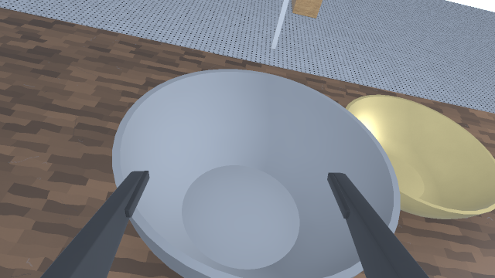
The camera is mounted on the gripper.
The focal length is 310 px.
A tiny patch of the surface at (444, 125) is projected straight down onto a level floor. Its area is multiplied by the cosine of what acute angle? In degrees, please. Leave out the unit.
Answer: 72
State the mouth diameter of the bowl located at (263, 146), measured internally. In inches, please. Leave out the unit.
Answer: 6.5
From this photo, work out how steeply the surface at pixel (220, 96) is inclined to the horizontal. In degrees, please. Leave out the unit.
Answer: 73
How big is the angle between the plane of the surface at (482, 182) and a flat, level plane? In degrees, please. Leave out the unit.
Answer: 63
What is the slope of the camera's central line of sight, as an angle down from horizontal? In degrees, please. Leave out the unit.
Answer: 43
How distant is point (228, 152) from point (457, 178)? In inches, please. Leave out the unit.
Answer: 8.7
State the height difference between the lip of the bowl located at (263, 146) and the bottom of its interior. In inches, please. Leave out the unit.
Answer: 2.8
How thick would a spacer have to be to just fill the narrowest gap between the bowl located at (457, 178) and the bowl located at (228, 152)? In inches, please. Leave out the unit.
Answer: 0.4
